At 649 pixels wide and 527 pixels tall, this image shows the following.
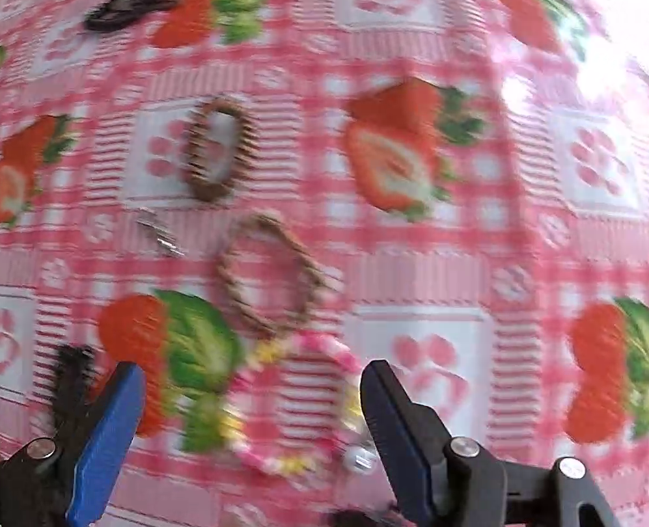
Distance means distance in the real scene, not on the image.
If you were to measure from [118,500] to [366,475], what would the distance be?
135mm

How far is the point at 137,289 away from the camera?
19.7 cm

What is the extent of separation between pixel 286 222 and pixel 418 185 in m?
0.071

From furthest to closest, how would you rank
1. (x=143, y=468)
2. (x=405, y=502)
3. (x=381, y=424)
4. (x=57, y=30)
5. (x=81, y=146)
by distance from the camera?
(x=57, y=30), (x=81, y=146), (x=143, y=468), (x=381, y=424), (x=405, y=502)

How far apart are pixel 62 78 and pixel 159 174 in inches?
5.53

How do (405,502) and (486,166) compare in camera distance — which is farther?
(486,166)

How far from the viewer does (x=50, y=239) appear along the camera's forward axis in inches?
8.08

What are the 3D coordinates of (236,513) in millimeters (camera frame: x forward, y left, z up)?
(170, 39, -126)

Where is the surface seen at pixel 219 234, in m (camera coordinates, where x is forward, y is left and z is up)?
(0.201, 0.054, 0.015)

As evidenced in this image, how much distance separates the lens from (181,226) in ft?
0.667

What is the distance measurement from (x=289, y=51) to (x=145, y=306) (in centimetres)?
17.6

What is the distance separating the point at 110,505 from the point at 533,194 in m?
0.291

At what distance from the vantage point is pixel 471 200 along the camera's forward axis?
19.9cm

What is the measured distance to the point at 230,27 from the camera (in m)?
0.234

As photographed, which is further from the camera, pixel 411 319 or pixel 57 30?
pixel 57 30

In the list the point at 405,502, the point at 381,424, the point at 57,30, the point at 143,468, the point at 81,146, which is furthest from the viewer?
the point at 57,30

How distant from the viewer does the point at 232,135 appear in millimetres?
214

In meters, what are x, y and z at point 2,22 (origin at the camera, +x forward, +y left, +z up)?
(0.270, 0.336, 0.274)

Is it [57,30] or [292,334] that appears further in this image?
[57,30]

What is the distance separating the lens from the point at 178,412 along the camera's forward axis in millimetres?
182

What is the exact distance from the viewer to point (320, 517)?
0.552 feet

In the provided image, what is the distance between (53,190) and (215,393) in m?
0.168

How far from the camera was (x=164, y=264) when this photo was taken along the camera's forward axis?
19.9 cm
